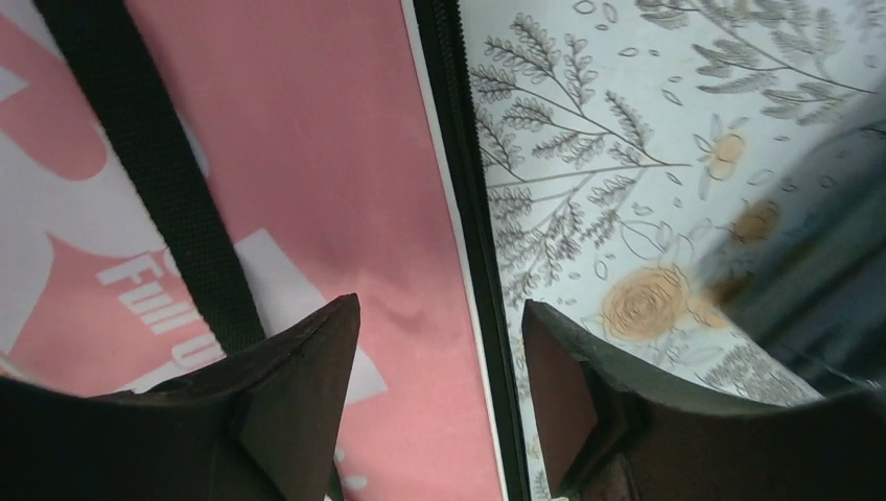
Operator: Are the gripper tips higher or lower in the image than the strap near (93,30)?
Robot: lower
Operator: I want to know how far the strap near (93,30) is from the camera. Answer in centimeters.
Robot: 11.0cm
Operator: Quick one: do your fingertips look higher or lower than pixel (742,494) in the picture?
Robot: higher
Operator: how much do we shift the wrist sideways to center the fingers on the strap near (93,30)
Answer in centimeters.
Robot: 8.5cm left
